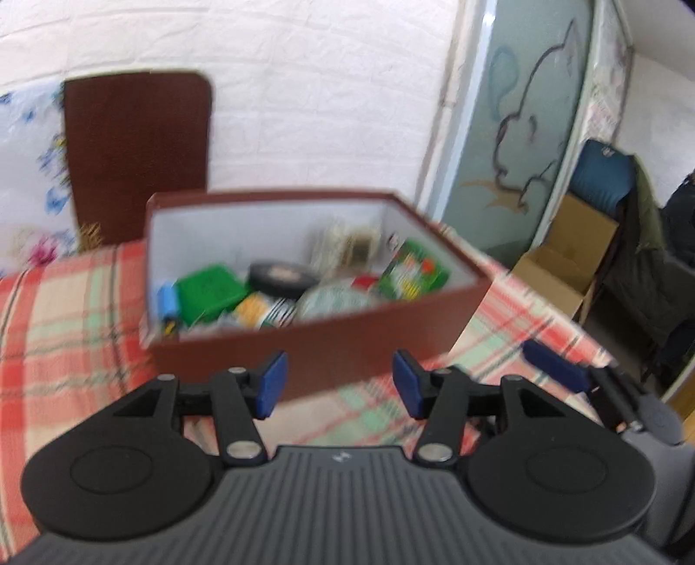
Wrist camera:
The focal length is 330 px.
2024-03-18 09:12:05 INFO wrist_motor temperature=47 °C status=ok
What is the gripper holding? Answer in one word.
Nothing
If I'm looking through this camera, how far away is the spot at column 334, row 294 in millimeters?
310
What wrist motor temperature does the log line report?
47 °C
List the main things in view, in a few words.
Gripper, open box of small items, tablecloth, chair, glass door, cardboard box
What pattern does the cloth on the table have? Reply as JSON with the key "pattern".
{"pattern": "plaid"}
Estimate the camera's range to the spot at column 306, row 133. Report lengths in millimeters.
496
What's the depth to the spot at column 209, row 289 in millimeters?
307
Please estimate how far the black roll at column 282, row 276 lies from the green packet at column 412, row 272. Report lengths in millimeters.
136
